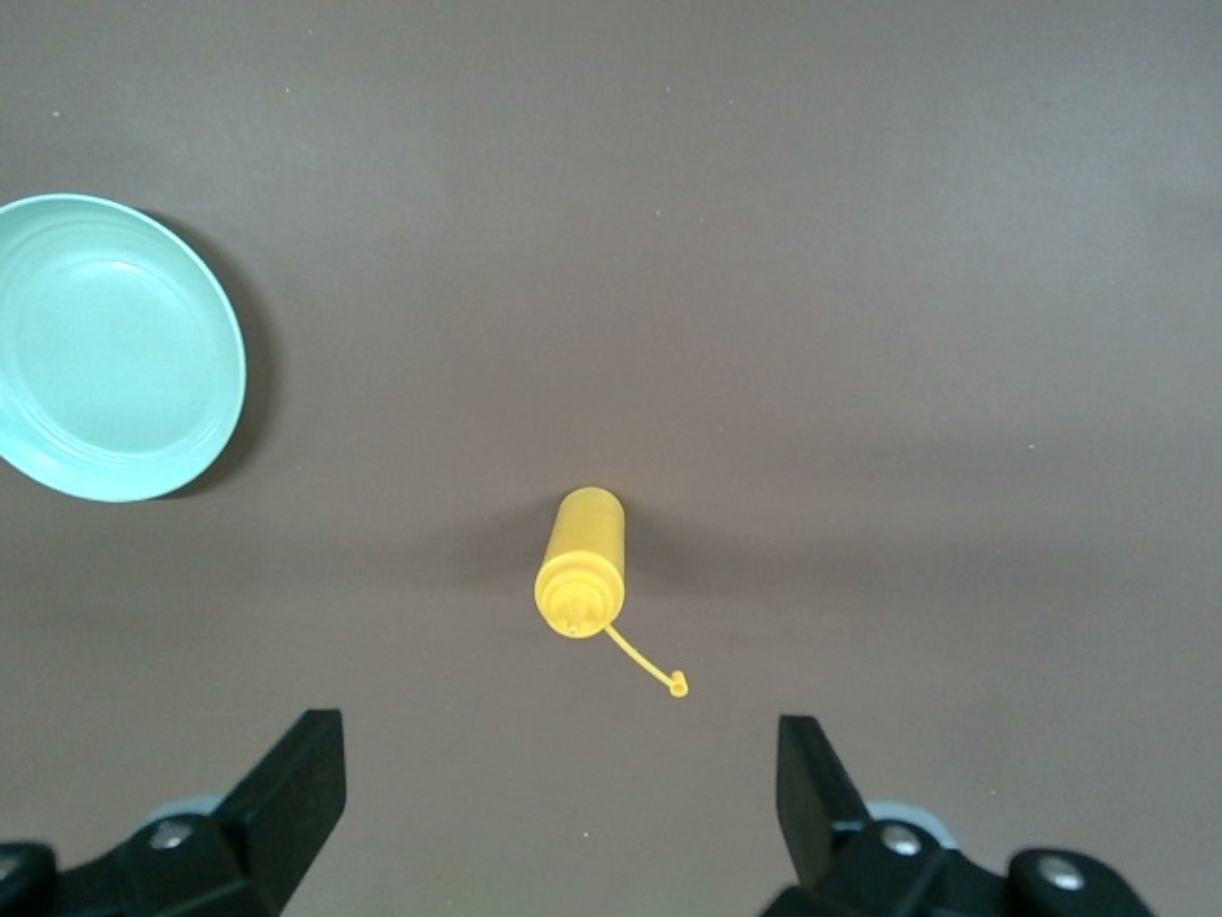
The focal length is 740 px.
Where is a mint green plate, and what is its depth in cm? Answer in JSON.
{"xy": [121, 335], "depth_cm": 49.1}
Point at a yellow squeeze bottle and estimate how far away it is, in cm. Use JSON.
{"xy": [579, 583], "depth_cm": 37.4}
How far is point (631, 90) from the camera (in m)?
0.454
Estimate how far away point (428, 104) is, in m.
0.457
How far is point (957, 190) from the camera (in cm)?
46.6
